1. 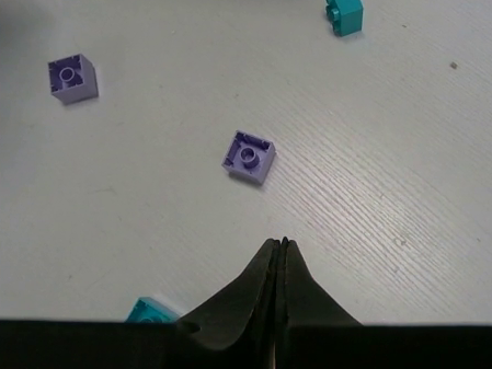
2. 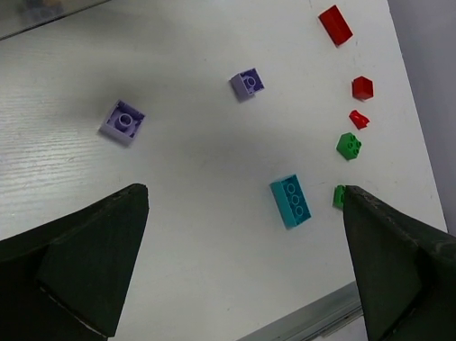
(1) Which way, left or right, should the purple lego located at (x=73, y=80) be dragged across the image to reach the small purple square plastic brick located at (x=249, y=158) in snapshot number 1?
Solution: right
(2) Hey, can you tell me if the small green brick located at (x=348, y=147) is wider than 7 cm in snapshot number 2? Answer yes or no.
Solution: no
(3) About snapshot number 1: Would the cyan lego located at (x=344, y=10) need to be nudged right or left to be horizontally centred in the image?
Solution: left
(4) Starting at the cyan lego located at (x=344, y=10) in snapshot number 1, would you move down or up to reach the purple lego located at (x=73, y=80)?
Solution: down
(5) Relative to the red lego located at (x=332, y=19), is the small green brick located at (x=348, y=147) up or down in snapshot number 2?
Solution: down
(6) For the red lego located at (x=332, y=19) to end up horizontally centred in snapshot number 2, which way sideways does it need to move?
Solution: left
